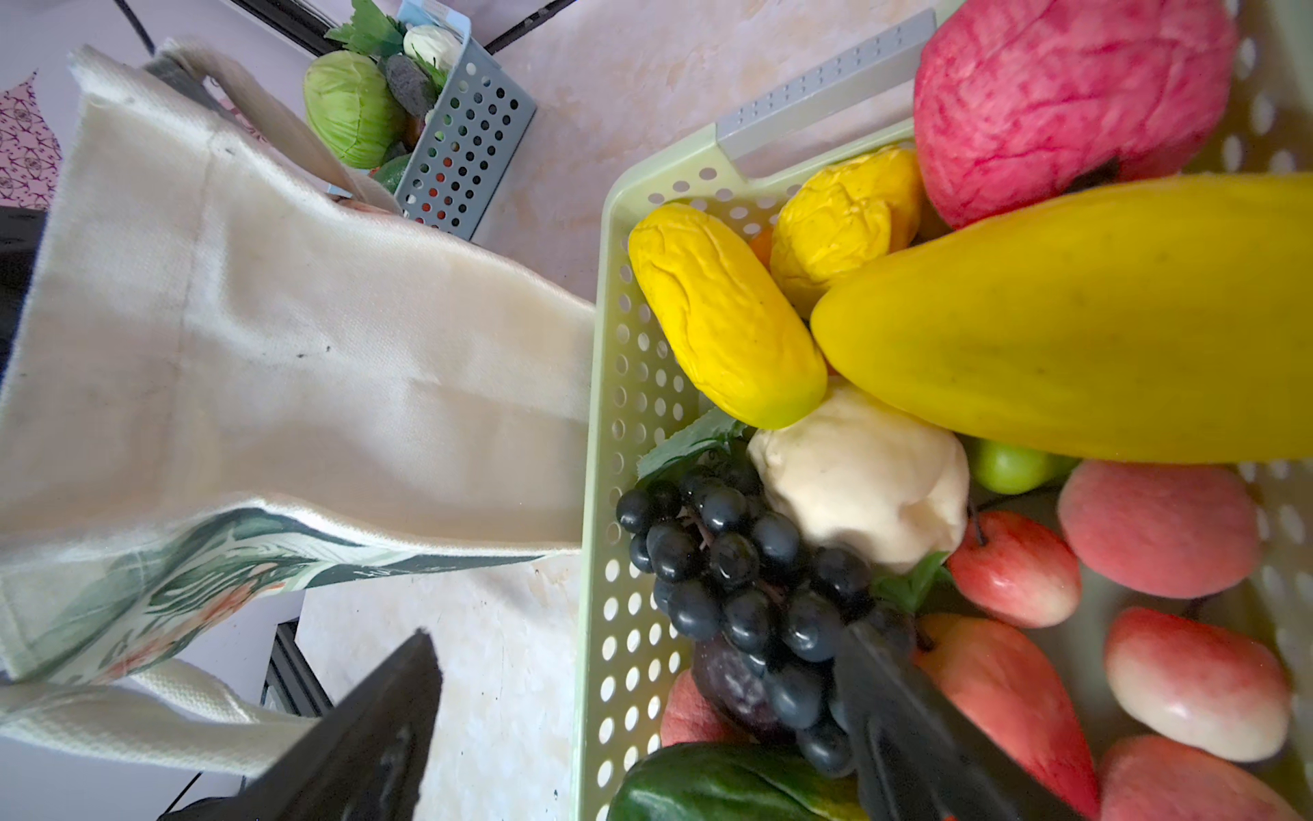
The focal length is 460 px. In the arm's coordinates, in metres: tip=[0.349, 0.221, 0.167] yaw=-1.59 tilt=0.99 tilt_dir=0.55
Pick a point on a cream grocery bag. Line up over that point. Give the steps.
Cream grocery bag: pixel (294, 400)
Spot straight below the gripper: (763, 616)
Gap right in the picture ≈ -0.112 m
Gap up in the picture ≈ 0.064 m
Picture right, in the arm's axes = (cos(yaw), sin(yaw)) = (cos(-1.59), sin(-1.59)) = (-0.019, -1.000)
Picture up, in the arm's axes = (-sin(yaw), cos(yaw)) = (1.000, -0.019)
Move = gap right × picture right + gap up × picture up = -0.112 × (-0.019, -1.000) + 0.064 × (1.000, -0.019) = (0.066, 0.111) m
Target = tip + move = (0.349, 0.221) + (0.066, 0.111) = (0.415, 0.332) m
Distance to move = √(0.066² + 0.111²) = 0.129 m
Lined up already (within 0.02 m)? 0.129 ≥ 0.02, so no
